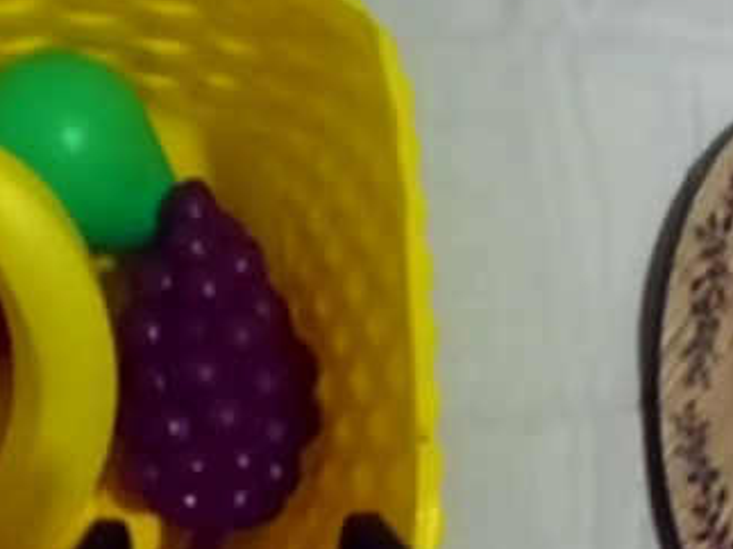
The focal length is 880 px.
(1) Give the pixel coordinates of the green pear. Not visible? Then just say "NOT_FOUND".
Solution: (69, 139)
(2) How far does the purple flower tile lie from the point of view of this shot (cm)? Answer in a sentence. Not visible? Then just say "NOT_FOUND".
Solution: NOT_FOUND
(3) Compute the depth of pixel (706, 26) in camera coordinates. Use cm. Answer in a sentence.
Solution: From where the picture was taken, pixel (706, 26) is about 38.7 centimeters away.
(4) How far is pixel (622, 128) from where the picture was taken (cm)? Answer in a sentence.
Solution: From the lens, pixel (622, 128) is about 36.9 centimeters away.
